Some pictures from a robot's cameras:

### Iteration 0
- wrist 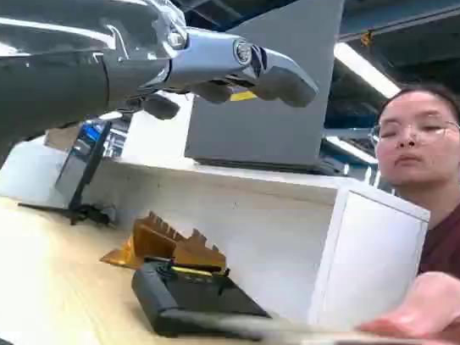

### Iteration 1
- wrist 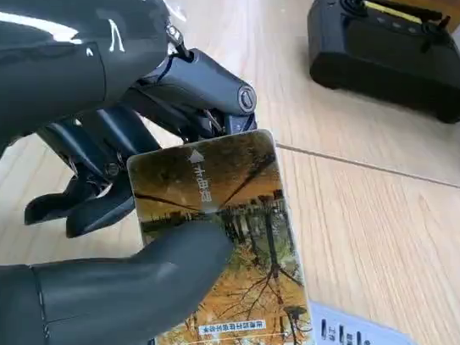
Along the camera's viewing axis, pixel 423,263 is 0.234 meters out.
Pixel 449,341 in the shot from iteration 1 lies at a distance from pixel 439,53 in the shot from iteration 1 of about 0.342 meters.
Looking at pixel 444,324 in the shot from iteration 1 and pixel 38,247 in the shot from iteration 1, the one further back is pixel 444,324 in the shot from iteration 1.
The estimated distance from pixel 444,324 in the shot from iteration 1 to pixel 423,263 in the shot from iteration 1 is 0.042 meters.
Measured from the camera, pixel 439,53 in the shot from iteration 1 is 0.418 meters away.
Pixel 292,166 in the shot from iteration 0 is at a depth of 0.549 meters.
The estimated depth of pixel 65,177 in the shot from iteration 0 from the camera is 1.333 meters.
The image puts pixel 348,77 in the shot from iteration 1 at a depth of 0.376 meters.
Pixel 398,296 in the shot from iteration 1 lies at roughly 0.207 meters from the camera.
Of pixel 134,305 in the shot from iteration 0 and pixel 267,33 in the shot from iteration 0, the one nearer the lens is pixel 134,305 in the shot from iteration 0.
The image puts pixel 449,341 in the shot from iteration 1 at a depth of 0.194 meters.
